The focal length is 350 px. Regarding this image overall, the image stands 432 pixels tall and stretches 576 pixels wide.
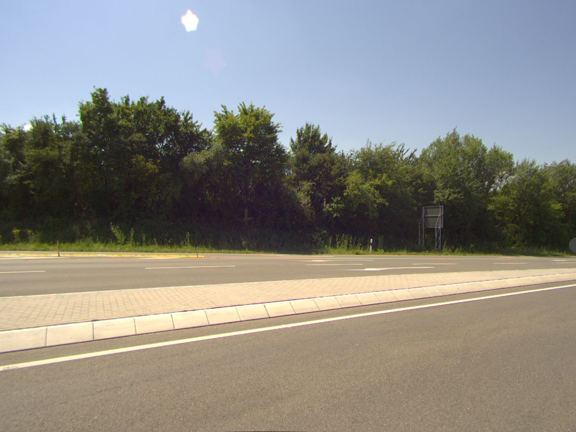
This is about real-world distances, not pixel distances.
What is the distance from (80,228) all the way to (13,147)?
327 inches

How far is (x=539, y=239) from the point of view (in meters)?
48.2

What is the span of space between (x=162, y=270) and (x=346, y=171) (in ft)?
82.0

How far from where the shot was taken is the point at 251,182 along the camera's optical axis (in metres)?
31.4

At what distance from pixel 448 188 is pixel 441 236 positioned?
4.86 metres

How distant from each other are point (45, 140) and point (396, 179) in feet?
96.9

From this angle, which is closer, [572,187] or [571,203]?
[572,187]

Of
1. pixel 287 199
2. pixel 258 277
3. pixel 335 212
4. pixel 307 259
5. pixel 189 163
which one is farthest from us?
pixel 335 212

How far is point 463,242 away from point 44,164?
122ft

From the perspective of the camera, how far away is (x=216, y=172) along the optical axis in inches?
1000

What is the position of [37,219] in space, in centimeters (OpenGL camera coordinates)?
(-1731, -19, -2353)

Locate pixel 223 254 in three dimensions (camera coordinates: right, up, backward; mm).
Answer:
(-2981, -1691, -16044)

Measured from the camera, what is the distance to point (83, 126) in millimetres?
24982

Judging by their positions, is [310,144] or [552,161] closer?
[310,144]

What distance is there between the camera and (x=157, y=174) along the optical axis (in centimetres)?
2533

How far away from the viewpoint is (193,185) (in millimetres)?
27457

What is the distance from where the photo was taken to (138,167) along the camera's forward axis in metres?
25.1

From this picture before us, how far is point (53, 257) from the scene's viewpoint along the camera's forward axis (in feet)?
39.1

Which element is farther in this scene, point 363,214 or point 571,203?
point 571,203

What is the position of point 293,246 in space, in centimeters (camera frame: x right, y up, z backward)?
(37, -205, -2442)

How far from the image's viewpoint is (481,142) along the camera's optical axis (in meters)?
37.6

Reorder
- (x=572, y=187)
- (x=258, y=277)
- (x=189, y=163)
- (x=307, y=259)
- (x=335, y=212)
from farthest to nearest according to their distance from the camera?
(x=572, y=187) > (x=335, y=212) > (x=189, y=163) > (x=307, y=259) > (x=258, y=277)

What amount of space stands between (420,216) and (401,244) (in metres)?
3.08
